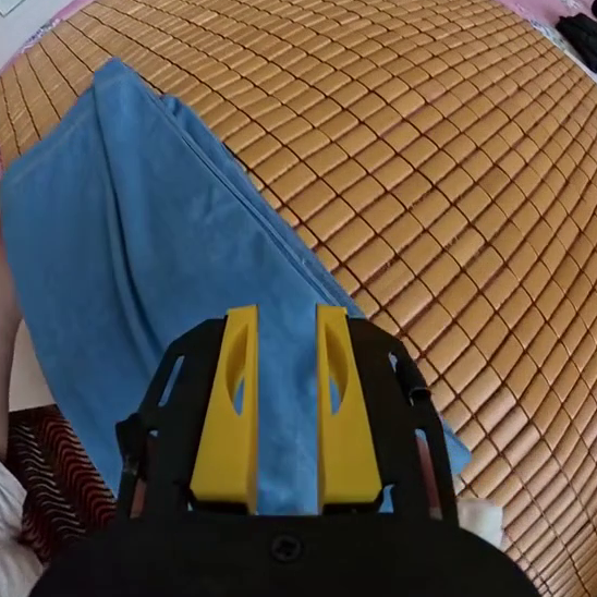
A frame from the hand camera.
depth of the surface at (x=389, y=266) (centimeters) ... 24.2
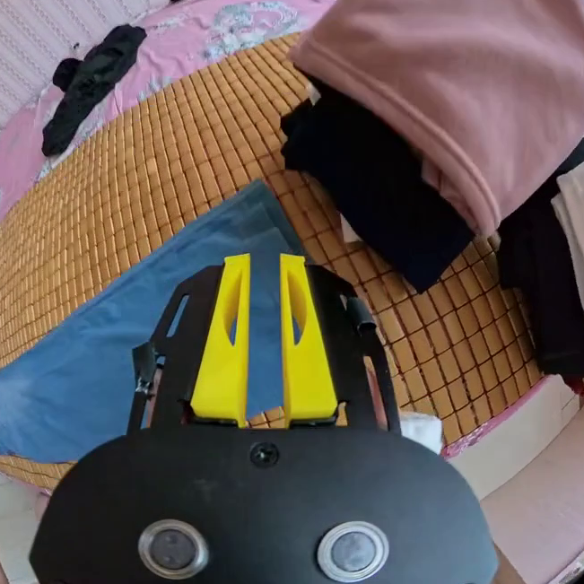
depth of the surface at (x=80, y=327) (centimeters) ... 34.2
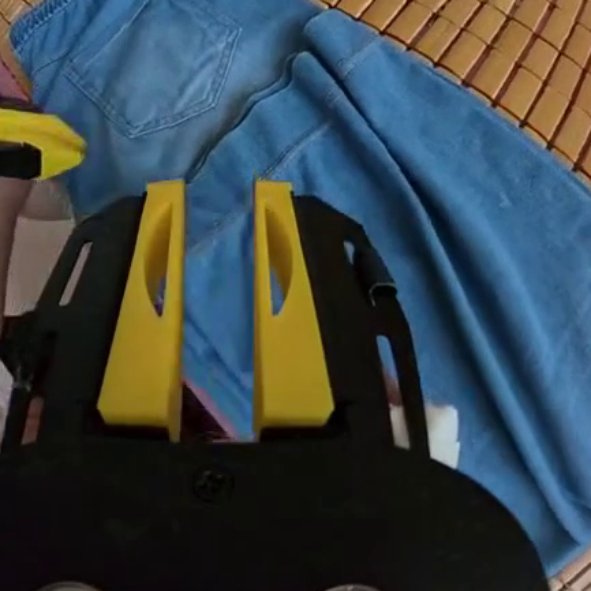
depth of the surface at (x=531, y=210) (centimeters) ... 21.6
